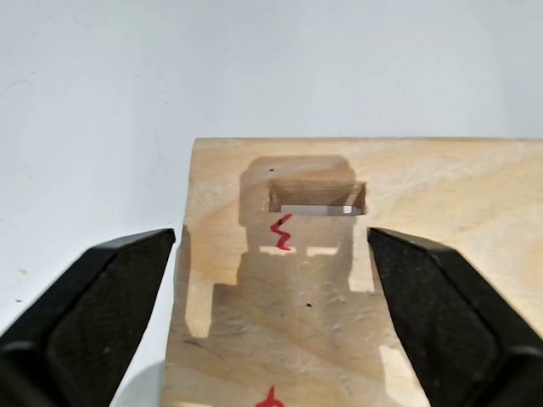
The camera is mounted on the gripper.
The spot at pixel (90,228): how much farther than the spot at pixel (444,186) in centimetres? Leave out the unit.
3.3
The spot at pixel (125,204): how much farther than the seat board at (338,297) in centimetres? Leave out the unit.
3.9
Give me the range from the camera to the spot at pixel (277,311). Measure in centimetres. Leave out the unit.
9.4
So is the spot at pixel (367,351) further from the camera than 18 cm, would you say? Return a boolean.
false
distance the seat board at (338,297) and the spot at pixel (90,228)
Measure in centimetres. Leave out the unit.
12.5
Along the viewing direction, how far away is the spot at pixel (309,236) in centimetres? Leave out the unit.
9.8
